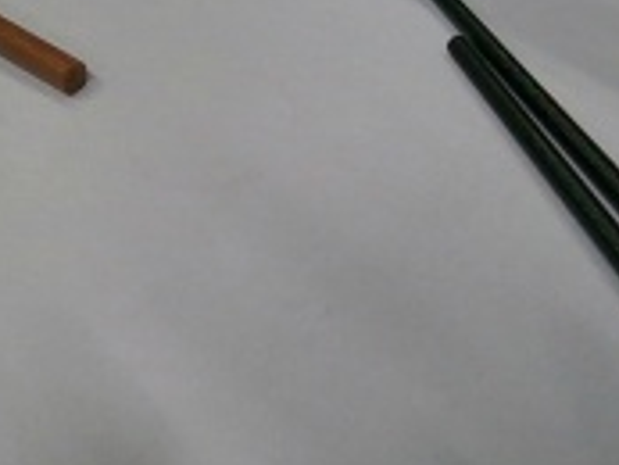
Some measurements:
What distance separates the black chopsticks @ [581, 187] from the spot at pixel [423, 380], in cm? About 5.2cm.
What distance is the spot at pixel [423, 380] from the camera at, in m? It's about 0.135m away.
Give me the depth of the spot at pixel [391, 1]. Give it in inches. The camera is 7.9in from the spot at pixel [391, 1].
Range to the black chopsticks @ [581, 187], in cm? Estimated at 15.8cm.
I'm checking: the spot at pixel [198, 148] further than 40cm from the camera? No
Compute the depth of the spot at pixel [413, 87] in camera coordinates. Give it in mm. The camera is 181mm from the spot at pixel [413, 87].
